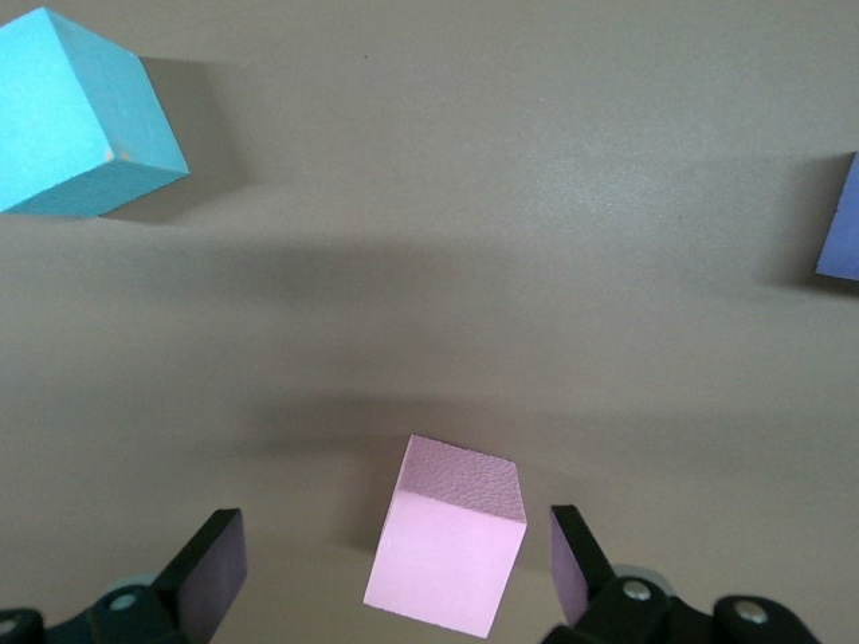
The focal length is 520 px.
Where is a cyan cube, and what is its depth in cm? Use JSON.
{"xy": [87, 141], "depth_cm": 20.8}
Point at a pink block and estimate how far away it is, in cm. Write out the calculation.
Position in the image: (454, 523)
Edges: (387, 518), (516, 556)
Apparent span = √((516 - 387)² + (556 - 518)²) = 134 px
Physical span ≈ 6.0 cm
Distance = focal length · physical span / apparent span = 520 · 6.0 / 134 = 23.3 cm
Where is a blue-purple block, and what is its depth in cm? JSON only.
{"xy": [839, 258], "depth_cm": 24.1}
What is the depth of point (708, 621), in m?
0.10
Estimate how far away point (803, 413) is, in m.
0.27
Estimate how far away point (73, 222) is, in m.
0.28
